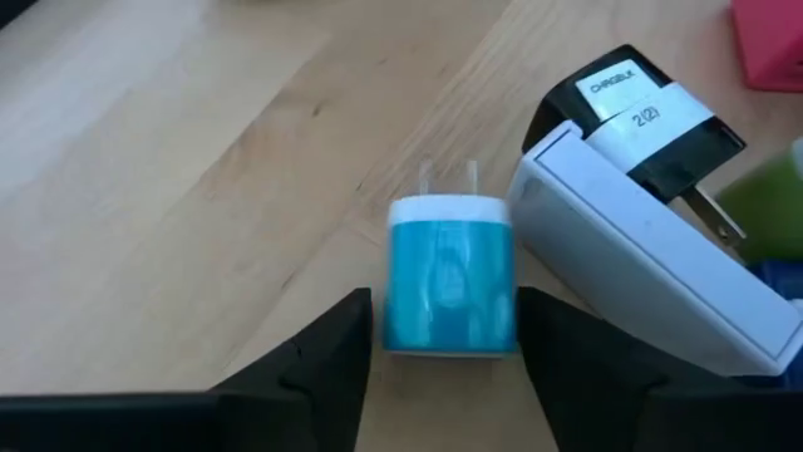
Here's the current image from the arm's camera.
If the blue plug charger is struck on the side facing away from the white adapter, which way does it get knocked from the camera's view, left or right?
Right.
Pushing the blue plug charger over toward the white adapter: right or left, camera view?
Right.
